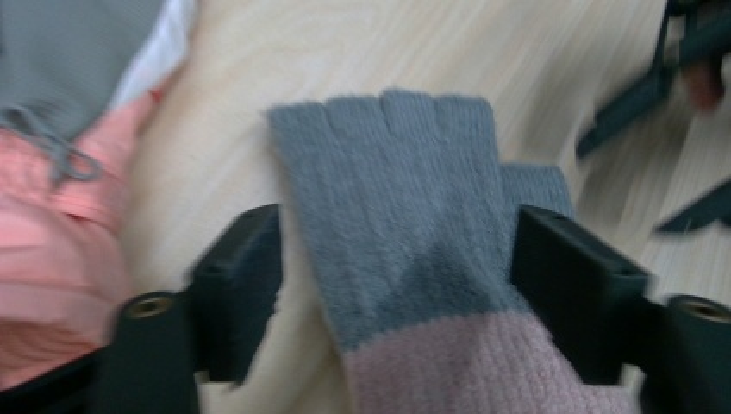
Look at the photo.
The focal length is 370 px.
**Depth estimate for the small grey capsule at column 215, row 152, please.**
Not found.

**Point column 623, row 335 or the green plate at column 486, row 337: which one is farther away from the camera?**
Not visible.

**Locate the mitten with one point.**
column 406, row 214

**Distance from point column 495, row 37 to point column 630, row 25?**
Roughly 100mm.

